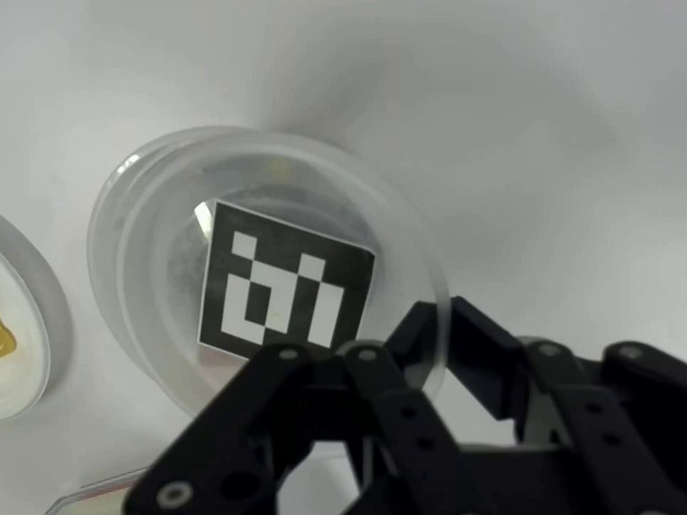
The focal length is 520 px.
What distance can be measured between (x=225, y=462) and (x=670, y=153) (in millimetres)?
211

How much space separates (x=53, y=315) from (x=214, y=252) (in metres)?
0.179

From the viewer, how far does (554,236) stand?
0.772 ft

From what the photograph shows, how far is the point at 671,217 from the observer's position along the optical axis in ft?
0.730

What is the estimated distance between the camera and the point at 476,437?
90 mm

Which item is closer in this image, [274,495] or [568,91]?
[274,495]

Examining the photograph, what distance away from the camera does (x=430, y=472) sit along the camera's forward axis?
0.080 metres

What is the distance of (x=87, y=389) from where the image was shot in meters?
0.330

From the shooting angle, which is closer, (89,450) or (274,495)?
(274,495)

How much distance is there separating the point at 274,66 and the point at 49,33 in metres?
0.108

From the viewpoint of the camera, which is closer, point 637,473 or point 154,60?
point 637,473

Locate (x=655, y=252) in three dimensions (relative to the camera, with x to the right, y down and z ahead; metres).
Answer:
(0.136, -0.002, 0.230)

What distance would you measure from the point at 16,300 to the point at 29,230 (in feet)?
0.132

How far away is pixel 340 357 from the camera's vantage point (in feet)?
0.402

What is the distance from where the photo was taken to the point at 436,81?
22.0cm

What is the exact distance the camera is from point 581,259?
0.237 meters

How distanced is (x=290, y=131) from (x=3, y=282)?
0.648ft

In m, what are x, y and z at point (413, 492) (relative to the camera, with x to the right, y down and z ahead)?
(0.010, 0.034, 0.075)

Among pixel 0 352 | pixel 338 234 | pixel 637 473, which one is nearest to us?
pixel 637 473

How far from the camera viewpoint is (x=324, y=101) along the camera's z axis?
232mm

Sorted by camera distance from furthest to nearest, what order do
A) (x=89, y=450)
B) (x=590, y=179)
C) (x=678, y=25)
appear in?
1. (x=89, y=450)
2. (x=590, y=179)
3. (x=678, y=25)

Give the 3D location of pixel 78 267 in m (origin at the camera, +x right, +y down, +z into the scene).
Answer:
(-0.148, 0.006, 0.294)

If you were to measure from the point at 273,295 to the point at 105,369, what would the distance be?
190 mm
